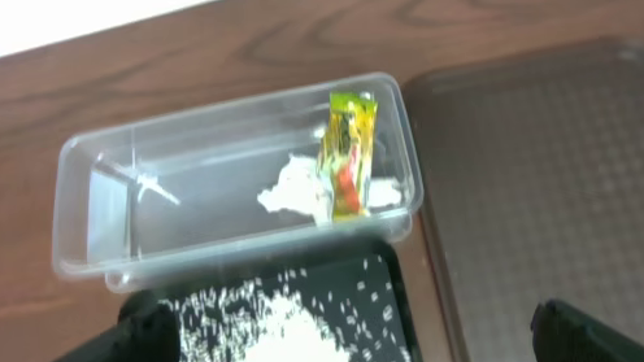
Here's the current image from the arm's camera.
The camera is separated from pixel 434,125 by 460 mm.
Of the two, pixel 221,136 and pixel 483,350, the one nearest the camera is pixel 483,350.
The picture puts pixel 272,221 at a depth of 455 mm.
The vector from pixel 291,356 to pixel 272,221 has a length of 136 mm.
